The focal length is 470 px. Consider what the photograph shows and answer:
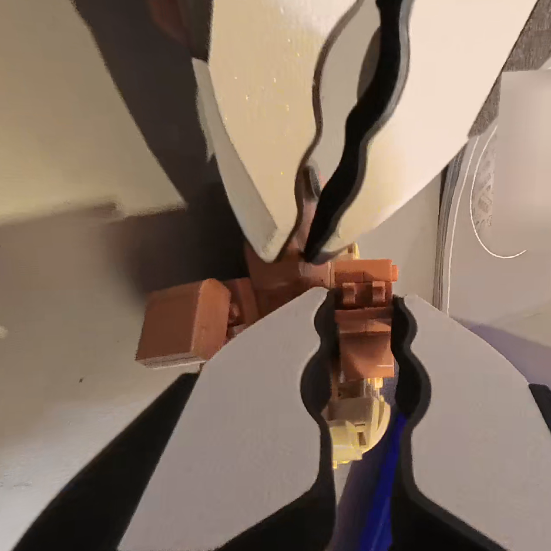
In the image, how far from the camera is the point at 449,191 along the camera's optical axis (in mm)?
236

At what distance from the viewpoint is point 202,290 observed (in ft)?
0.410

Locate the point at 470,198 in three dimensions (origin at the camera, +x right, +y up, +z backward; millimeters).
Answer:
(106, 41, -243)

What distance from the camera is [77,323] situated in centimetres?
16.5

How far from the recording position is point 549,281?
1.017 feet

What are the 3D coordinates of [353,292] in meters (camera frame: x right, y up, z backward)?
(0.022, -0.005, -0.127)

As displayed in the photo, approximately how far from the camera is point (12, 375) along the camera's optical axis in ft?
0.521

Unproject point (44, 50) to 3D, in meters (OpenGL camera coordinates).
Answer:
(-0.059, 0.059, -0.152)

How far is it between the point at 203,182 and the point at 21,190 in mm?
53

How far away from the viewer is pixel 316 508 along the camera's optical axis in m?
0.068

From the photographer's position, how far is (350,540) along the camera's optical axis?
25.2 centimetres

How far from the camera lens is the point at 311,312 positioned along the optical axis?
0.115m

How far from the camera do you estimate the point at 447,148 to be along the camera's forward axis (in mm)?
117
